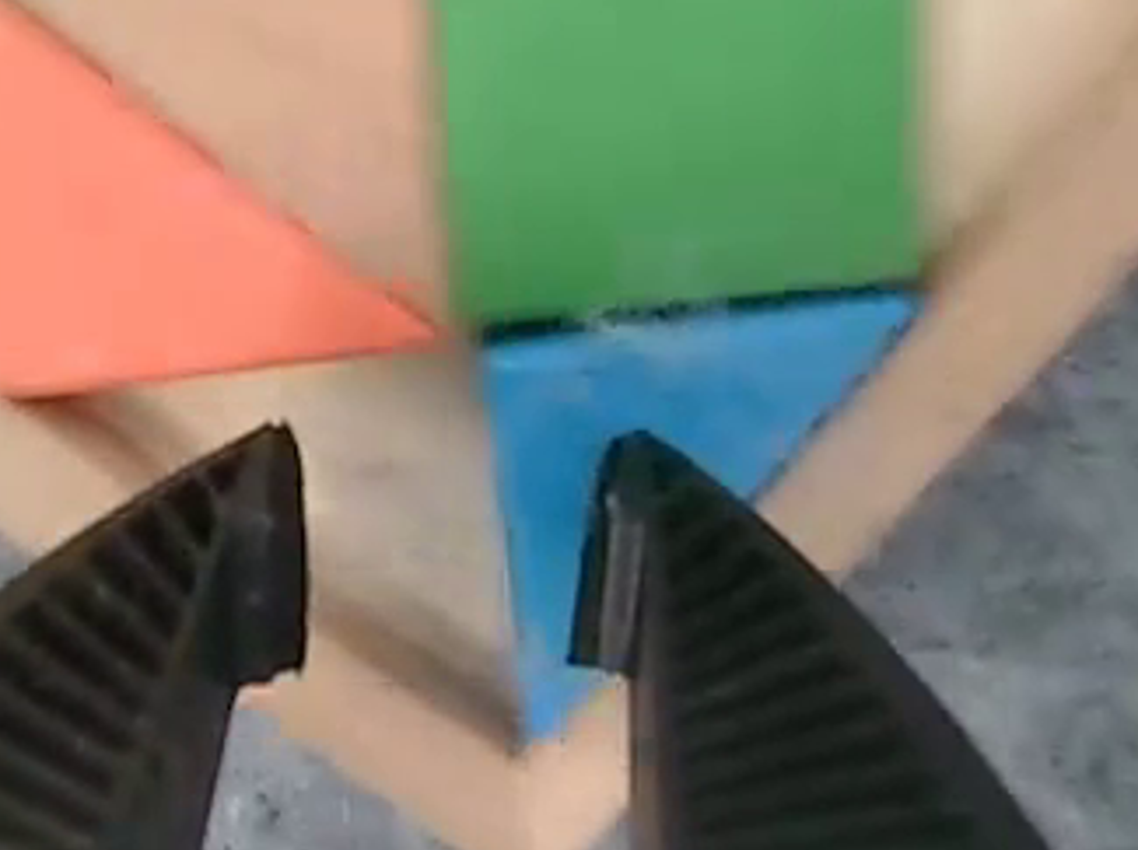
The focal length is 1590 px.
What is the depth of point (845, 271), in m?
0.139
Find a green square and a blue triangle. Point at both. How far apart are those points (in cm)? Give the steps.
Green square: at (677, 15), depth: about 13.5 cm
Blue triangle: at (730, 383), depth: about 14.2 cm
Offset across the image: about 3.2 cm
Depth offset = 14.2 - 13.5 = 0.7 cm
Straight-line distance = sqrt(offset across the image^2 + depth offset^2) = sqrt(3.2^2 + 0.7^2) = 3.3 cm
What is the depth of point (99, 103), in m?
0.140
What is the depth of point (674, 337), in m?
0.142
